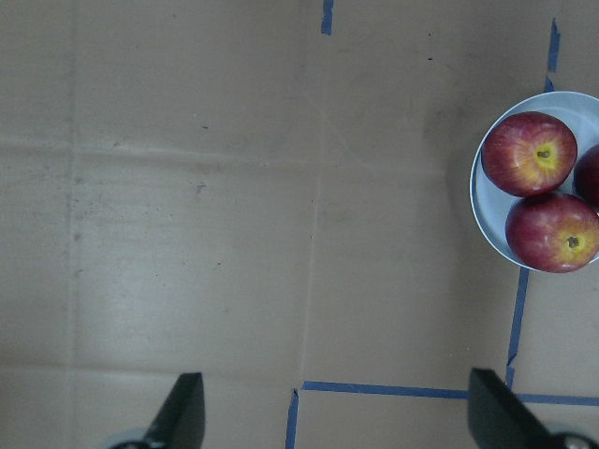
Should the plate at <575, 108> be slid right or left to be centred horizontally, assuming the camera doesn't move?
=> Left
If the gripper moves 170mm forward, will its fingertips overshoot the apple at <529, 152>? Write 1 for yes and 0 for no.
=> 0
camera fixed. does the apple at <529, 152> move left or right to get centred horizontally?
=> Left
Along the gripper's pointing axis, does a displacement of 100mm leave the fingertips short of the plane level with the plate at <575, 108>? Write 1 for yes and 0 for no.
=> 1
